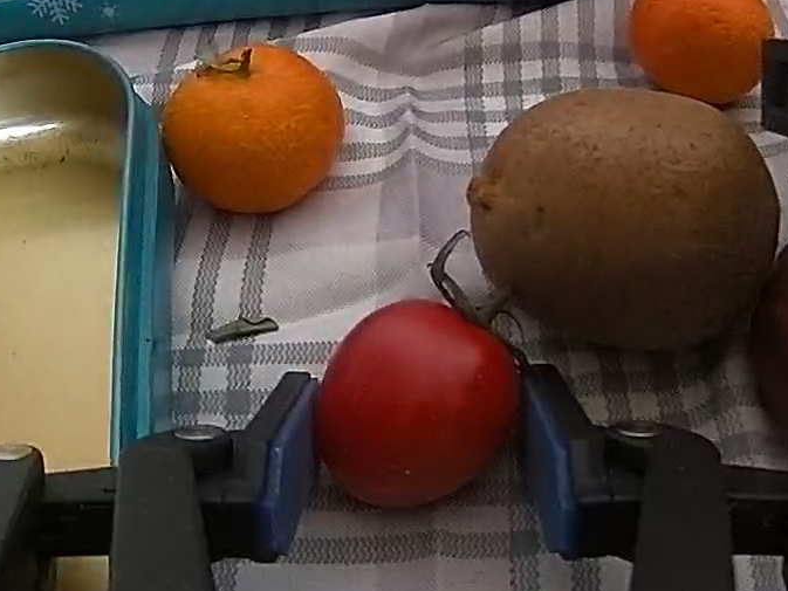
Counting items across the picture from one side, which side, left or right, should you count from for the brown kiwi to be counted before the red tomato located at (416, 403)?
right
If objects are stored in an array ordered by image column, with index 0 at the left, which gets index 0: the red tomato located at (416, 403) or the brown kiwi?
the red tomato
